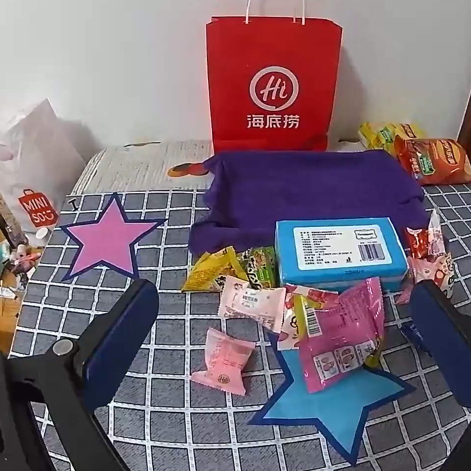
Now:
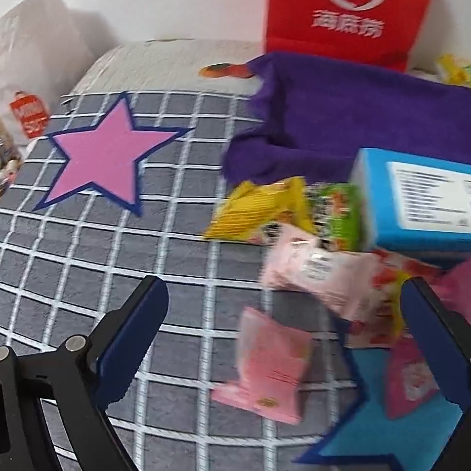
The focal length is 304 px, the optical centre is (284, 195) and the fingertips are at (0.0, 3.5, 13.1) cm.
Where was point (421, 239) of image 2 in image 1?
[314, 275]
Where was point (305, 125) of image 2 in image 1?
[247, 208]
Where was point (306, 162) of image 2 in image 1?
[244, 236]
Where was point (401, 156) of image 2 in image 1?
[306, 222]
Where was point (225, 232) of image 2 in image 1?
[193, 285]
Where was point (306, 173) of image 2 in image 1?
[243, 243]
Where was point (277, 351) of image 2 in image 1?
[229, 353]
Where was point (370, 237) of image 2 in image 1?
[280, 278]
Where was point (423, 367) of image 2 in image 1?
[329, 357]
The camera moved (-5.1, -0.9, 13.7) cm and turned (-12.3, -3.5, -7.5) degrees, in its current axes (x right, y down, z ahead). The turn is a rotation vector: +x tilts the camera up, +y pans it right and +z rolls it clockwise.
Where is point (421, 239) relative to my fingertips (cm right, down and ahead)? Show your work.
Same point in image 1: (314, 275)
Lens distortion: too large to triangulate
Depth ≈ 20.2 cm
Right of the camera ≈ 9.9 cm
Down from the camera ≈ 3.2 cm
From the fingertips = (right, down, depth) − fingertips = (9.9, 3.2, 20.2) − (0.0, 3.5, 13.1) = (9.9, -0.3, 7.1) cm
Between the fingers? no
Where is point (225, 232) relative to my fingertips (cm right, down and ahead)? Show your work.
Same point in image 1: (193, 285)
Lens distortion: too large to triangulate
Depth ≈ 22.8 cm
Right of the camera = (x − centre x) × depth ÷ focal length = (225 − 284) × 22.8 ÷ 304 = -4.4 cm
Down from the camera = (y − centre y) × depth ÷ focal length = (232 − 195) × 22.8 ÷ 304 = 2.8 cm
From the fingertips = (right, down, depth) − fingertips = (-4.4, 2.8, 22.8) − (0.0, 3.5, 13.1) = (-4.4, -0.7, 9.7) cm
Between the fingers? no
